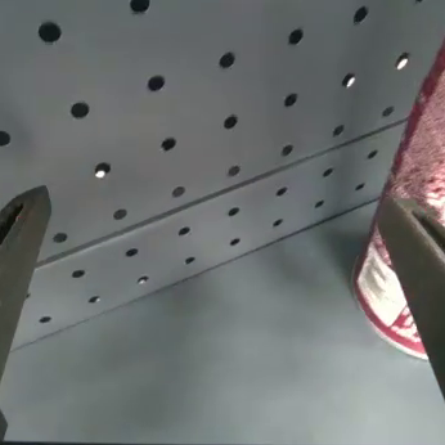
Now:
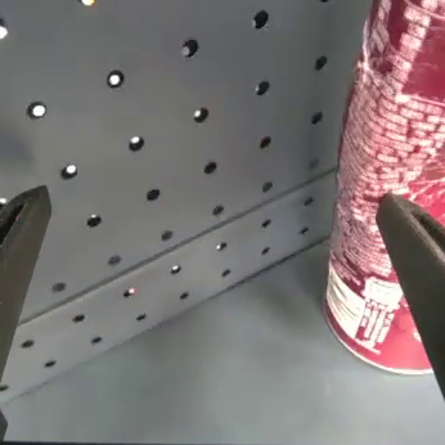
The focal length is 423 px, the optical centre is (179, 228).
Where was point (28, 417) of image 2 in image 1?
[23, 373]
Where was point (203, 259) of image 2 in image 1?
[213, 222]
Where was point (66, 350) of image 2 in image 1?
[62, 306]
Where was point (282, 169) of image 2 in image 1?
[306, 131]
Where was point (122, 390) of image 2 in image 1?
[119, 352]
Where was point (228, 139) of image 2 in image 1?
[254, 90]
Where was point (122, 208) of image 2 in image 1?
[134, 157]
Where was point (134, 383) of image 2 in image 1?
[131, 346]
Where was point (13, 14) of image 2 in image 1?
out of view
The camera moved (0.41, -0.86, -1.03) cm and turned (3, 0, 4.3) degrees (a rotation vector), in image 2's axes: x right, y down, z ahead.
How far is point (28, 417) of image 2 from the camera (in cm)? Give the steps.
Match in image 1: (23, 373)
Lens distortion: small
Corrected for the turn = (23, 373) rotated by (-3, 0, -4.3) degrees = (32, 410)
Parallax in y = 410 - 417 = -7 px, too small to triangulate
Depth ~ 20.3 cm
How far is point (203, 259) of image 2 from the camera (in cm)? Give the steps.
Match in image 1: (213, 222)
Lens distortion: small
Corrected for the turn = (213, 222) rotated by (-3, 0, -4.3) degrees = (213, 242)
Parallax in y = 242 - 259 = -17 px
Pixels from centre = 242 - 228 = 14 px
Depth = (focal length * move down - pixels from centre * move ahead) / parallax = (423 * (-0.86) - 14 * (-1.03)) / (-17) = (-363.78 - (-14.42)) / (-17) = -349.36 / (-17) = 20.6 cm
